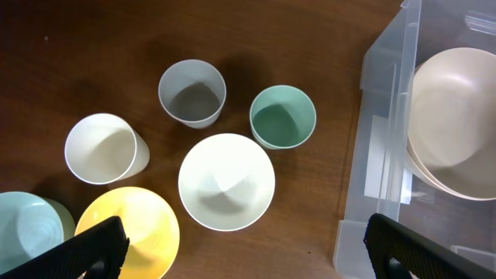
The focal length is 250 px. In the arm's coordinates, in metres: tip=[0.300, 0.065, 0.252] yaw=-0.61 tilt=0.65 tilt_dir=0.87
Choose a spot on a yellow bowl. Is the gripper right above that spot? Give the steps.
Yellow bowl: at (132, 202)
Where the gripper would land: (234, 200)
Error right in the image: about -0.137 m
Error up in the image: about -0.004 m
Image right, in the arm's axes = (cos(yaw), sin(yaw)) = (cos(-0.61), sin(-0.61)) = (0.820, -0.573)
Image up, in the arm's axes = (-sin(yaw), cos(yaw)) = (0.573, 0.820)
Move = error right * image right + error up * image up = -0.137 * (0.820, -0.573) + (-0.004) * (0.573, 0.820) = (-0.115, 0.075) m
New position = tip + move = (0.300, 0.065) + (-0.115, 0.075) = (0.185, 0.140) m
Distance to move = sqrt((-0.115)^2 + 0.075^2) = 0.137 m
Lined up (within 0.02 m)? 0.137 >= 0.02, so no
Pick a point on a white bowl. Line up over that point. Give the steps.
White bowl: at (226, 173)
Where the gripper would land: (234, 200)
Error right in the image: about -0.011 m
Error up in the image: about 0.037 m
Image right, in the arm's axes = (cos(yaw), sin(yaw)) = (cos(-0.61), sin(-0.61)) = (0.820, -0.573)
Image up, in the arm's axes = (-sin(yaw), cos(yaw)) = (0.573, 0.820)
Move = error right * image right + error up * image up = -0.011 * (0.820, -0.573) + 0.037 * (0.573, 0.820) = (0.012, 0.037) m
New position = tip + move = (0.300, 0.065) + (0.012, 0.037) = (0.312, 0.102) m
Distance to move = sqrt(0.012^2 + 0.037^2) = 0.039 m
Already lined up (within 0.02 m)? 0.039 >= 0.02, so no
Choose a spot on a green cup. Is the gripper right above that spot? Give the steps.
Green cup: at (283, 115)
Where the gripper would land: (234, 200)
Error right in the image: about 0.069 m
Error up in the image: about 0.123 m
Image right, in the arm's axes = (cos(yaw), sin(yaw)) = (cos(-0.61), sin(-0.61)) = (0.820, -0.573)
Image up, in the arm's axes = (-sin(yaw), cos(yaw)) = (0.573, 0.820)
Move = error right * image right + error up * image up = 0.069 * (0.820, -0.573) + 0.123 * (0.573, 0.820) = (0.127, 0.061) m
New position = tip + move = (0.300, 0.065) + (0.127, 0.061) = (0.427, 0.126) m
Distance to move = sqrt(0.127^2 + 0.061^2) = 0.141 m
Lined up (within 0.02 m)? 0.141 >= 0.02, so no
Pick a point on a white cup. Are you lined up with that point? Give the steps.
White cup: at (107, 152)
Where the gripper would land: (234, 200)
Error right in the image: about -0.176 m
Error up in the image: about 0.063 m
Image right, in the arm's axes = (cos(yaw), sin(yaw)) = (cos(-0.61), sin(-0.61)) = (0.820, -0.573)
Image up, in the arm's axes = (-sin(yaw), cos(yaw)) = (0.573, 0.820)
Move = error right * image right + error up * image up = -0.176 * (0.820, -0.573) + 0.063 * (0.573, 0.820) = (-0.108, 0.153) m
New position = tip + move = (0.300, 0.065) + (-0.108, 0.153) = (0.192, 0.218) m
Distance to move = sqrt((-0.108)^2 + 0.153^2) = 0.187 m
Lined up (within 0.02 m)? 0.187 >= 0.02, so no
